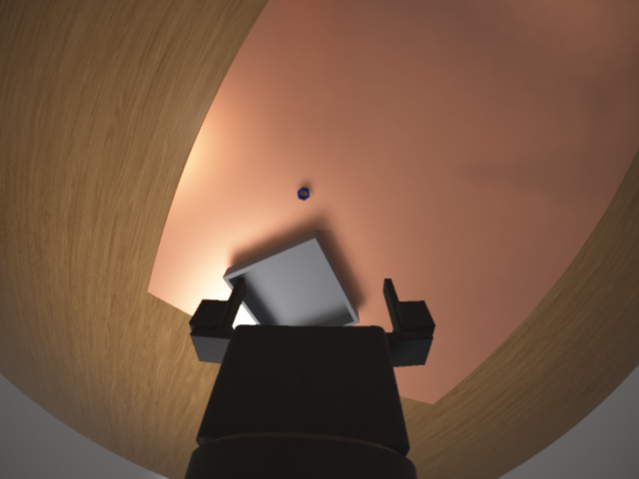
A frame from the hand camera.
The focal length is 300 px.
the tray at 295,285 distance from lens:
0.488 m
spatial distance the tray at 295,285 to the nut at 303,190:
0.165 m
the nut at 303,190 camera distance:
0.413 m
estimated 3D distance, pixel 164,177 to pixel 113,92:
0.458 m
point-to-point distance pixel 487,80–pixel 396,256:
0.312 m
